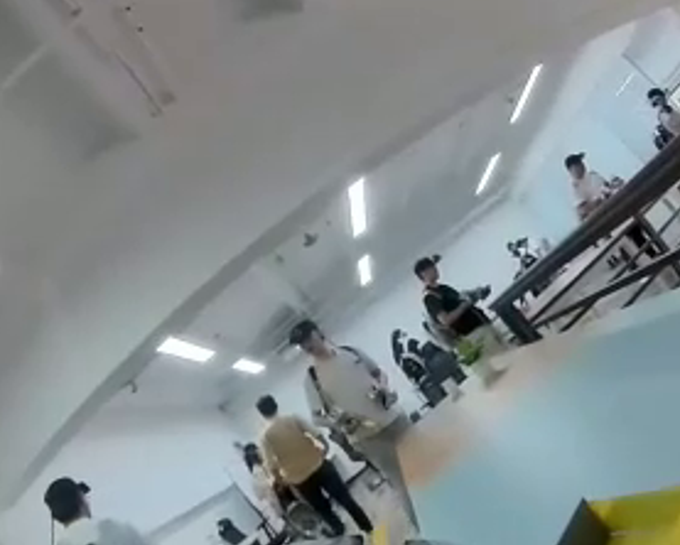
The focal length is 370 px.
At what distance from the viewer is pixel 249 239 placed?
215.1 cm

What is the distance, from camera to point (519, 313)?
1842 mm

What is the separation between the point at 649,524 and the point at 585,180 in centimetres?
415.1

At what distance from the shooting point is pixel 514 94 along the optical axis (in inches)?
189.48

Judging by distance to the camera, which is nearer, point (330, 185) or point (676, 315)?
point (676, 315)

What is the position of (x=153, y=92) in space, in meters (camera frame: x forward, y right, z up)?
(2.300, -1.211, 1.209)

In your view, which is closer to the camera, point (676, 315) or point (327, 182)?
point (676, 315)

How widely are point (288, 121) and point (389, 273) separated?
13.754 feet

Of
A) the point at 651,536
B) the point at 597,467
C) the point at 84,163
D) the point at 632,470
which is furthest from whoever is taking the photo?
the point at 84,163

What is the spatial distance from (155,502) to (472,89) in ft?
16.446

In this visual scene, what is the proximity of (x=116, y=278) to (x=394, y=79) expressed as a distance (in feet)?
7.199

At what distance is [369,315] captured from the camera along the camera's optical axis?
613.9cm

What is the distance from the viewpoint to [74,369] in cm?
201.1

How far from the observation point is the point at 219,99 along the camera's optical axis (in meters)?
2.486

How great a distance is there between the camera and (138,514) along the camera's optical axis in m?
3.203

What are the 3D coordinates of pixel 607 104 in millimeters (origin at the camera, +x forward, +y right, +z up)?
(4433, 3644, 2563)

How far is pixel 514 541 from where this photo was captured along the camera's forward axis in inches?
14.25

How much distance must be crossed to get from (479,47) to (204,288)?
2594 mm

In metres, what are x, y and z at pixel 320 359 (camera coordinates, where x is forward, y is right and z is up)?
(2.475, -0.140, -0.589)

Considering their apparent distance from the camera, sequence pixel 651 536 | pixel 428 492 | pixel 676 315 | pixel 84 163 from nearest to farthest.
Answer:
pixel 651 536 < pixel 676 315 < pixel 428 492 < pixel 84 163

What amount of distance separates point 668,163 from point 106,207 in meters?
2.781

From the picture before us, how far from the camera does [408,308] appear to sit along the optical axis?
19.543ft

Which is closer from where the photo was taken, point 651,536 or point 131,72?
point 651,536
